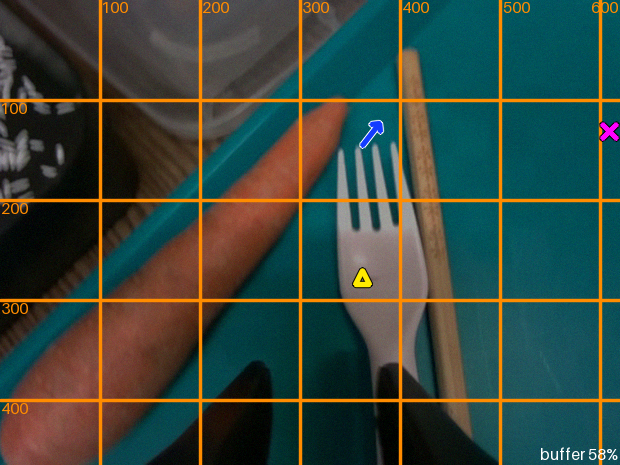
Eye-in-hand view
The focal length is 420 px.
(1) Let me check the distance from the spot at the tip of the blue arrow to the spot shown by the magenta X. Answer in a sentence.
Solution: Going straight from the spot at the tip of the blue arrow to the spot shown by the magenta X covers 0.076 m.
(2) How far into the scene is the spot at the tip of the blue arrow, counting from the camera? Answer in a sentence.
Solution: The picture puts the spot at the tip of the blue arrow at a depth of 0.139 m.
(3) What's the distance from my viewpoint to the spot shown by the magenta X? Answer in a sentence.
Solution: The distance between the lens and the spot shown by the magenta X is 0.134 m.
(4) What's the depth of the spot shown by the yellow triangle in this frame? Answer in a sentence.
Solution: Measured from the camera, the spot shown by the yellow triangle is 0.122 m away.
